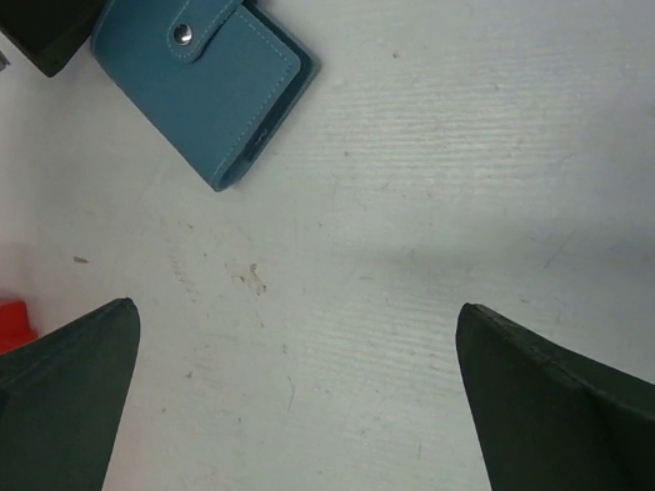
Please report the distance between the lens and point (x=573, y=337). No need to be exact. 0.22 metres
Give me the range from the camera to point (x=349, y=88). No need to be exact. 0.24 metres
camera to point (x=504, y=304) distance pls
No need to be exact. 0.23 metres
Distance from point (x=573, y=337) to point (x=504, y=304)? No need to be exact. 0.03 metres
Between point (x=400, y=479) and point (x=456, y=89), which is nearer the lens? Point (x=456, y=89)
From point (x=400, y=479), how far is point (x=456, y=89)? No need to be exact. 0.18 metres
How far from point (x=329, y=145) is point (x=349, y=88)? No need to be exact. 0.03 metres
